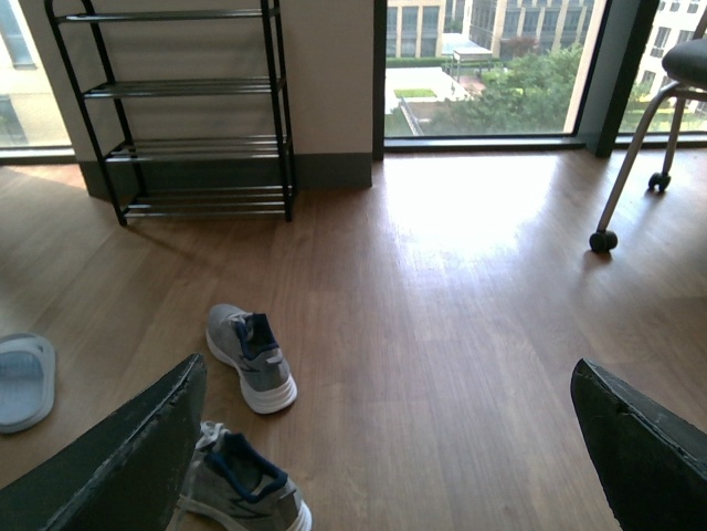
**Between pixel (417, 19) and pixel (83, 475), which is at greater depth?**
Pixel (417, 19).

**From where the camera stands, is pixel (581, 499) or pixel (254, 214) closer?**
Pixel (581, 499).

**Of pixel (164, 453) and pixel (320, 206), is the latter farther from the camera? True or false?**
True.

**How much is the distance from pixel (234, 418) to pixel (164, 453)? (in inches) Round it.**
26 inches.

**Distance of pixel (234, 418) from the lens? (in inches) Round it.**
28 inches.

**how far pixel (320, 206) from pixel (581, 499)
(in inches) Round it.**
40 inches.

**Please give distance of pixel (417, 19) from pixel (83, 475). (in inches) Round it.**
68 inches.

